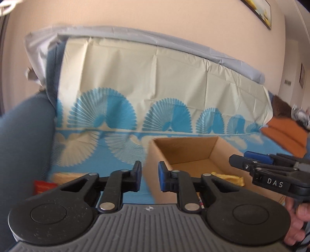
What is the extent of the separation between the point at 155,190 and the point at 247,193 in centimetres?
32.3

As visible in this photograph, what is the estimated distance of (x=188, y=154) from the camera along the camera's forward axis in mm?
483

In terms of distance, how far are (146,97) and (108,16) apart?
20.13 inches

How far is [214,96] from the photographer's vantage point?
30.74 inches

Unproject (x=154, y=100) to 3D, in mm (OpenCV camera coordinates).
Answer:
(15, -127, 611)

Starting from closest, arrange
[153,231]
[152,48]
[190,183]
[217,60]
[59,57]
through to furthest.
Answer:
[153,231], [190,183], [59,57], [152,48], [217,60]

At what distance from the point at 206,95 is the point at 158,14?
0.559 metres

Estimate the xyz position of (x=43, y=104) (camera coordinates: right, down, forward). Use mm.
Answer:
(-401, -95, 417)

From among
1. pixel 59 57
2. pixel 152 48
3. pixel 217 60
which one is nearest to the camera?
pixel 59 57

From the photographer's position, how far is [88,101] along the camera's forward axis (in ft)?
1.581

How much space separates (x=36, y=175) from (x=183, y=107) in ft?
2.140

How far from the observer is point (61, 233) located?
0.119ft

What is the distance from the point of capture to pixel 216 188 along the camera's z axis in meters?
0.075

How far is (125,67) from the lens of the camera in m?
0.553

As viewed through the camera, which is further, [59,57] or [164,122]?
[164,122]

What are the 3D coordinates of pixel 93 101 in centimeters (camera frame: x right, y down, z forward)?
(-21.0, -10.4, 49.3)

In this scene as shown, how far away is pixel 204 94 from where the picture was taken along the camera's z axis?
74.5 cm

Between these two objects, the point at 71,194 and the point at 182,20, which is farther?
the point at 182,20

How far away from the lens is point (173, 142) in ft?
1.422

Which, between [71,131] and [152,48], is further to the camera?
[152,48]

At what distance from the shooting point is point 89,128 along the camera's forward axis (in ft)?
1.563

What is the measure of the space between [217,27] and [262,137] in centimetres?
97.4

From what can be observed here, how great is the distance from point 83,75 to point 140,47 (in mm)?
281
